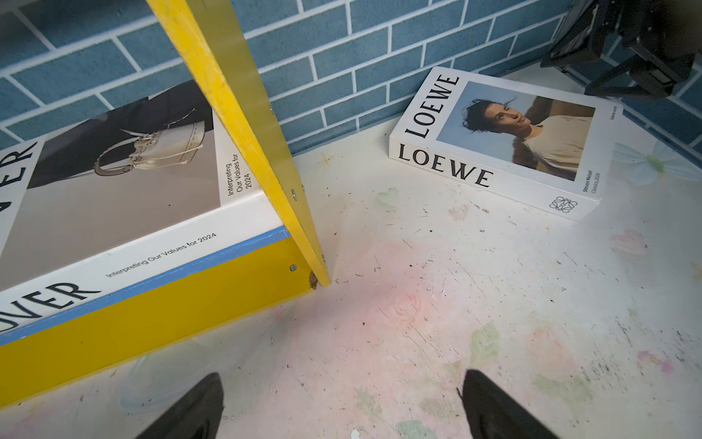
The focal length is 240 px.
Q1. Listing them left to right as the camera sees them, which should I name first, the white LOEWE portrait book at 517,139 or the Heritage Cultural book at 132,192?
A1. the Heritage Cultural book

Q2. Tap the Heritage Cultural book at 132,192 on its left side, camera view. Does the Heritage Cultural book at 132,192 end up closer or farther, relative to the white LOEWE portrait book at 517,139?
A2. closer

Q3. If a lamp at the camera lit two equally pale objects, which would get less light, the white LOEWE portrait book at 517,139 or the Heritage Cultural book at 132,192?
A3. the white LOEWE portrait book

